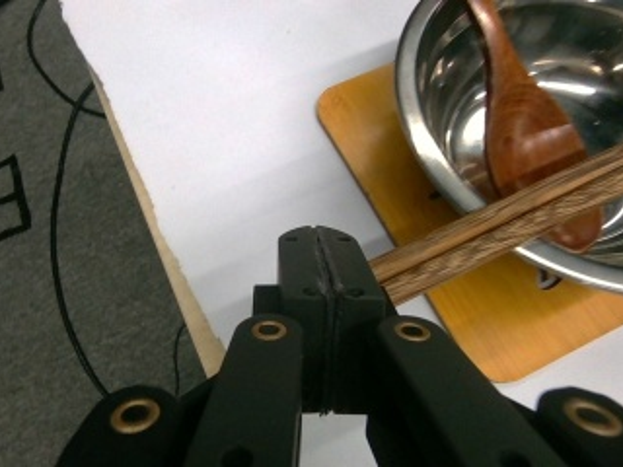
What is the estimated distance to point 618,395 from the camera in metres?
0.154

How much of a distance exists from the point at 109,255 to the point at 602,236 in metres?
0.895

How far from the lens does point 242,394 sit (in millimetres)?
56

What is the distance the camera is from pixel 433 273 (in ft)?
0.375

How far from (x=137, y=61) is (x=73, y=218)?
0.836 m

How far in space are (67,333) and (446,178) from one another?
2.959 feet

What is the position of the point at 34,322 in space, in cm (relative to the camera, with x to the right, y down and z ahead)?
(-57.4, 18.4, 82.4)

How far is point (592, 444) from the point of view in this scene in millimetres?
53

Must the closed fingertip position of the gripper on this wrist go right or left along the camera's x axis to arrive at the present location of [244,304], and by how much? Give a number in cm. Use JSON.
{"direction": "left", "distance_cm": 2.6}

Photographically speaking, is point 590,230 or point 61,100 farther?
point 61,100

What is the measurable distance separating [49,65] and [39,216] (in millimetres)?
447

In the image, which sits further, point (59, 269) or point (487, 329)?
point (59, 269)

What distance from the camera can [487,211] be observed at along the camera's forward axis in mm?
116

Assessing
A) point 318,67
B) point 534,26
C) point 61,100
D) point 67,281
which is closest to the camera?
point 534,26

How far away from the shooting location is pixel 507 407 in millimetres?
56

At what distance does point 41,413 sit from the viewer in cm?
76.3

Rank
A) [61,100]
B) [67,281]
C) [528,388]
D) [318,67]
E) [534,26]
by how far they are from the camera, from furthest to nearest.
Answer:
[61,100]
[67,281]
[318,67]
[534,26]
[528,388]

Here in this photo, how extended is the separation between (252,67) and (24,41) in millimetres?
1251

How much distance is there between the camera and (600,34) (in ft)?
0.582

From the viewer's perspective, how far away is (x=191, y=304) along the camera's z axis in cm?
17.9

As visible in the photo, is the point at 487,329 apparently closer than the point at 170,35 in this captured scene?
Yes

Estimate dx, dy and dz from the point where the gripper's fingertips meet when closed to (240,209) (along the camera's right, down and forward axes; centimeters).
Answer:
(-3.0, -1.8, 6.4)

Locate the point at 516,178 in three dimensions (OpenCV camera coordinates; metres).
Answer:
(0.073, -0.020, 0.158)

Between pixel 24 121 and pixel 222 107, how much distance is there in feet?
3.539

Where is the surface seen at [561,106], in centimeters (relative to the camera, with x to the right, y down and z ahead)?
(10.7, -5.5, 19.0)

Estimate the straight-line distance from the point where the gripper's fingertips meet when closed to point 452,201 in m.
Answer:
0.046

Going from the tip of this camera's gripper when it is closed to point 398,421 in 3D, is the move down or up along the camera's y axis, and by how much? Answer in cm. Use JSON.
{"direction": "down", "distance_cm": 2.1}
